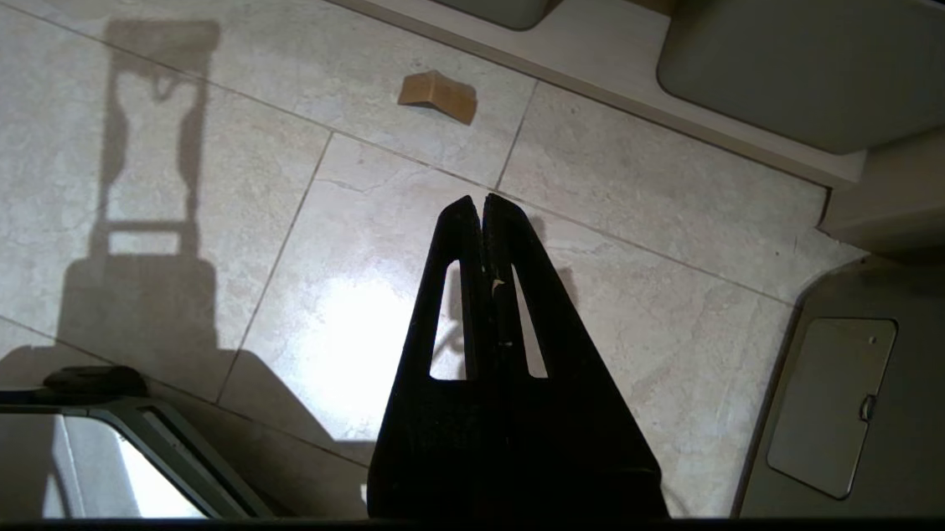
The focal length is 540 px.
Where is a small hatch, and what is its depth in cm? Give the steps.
Pixel: (831, 405)
Edge pixels: (804, 483), (852, 318)
Apparent span = √((852 - 804)² + (483 - 318)²) = 172 px
Physical span ≈ 16.0 cm
Distance from the camera = focal length × physical span / apparent span = 540 × 16.0 / 172 = 50.2 cm
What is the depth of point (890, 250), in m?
0.569
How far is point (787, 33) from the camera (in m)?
0.415
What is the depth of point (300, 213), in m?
0.609
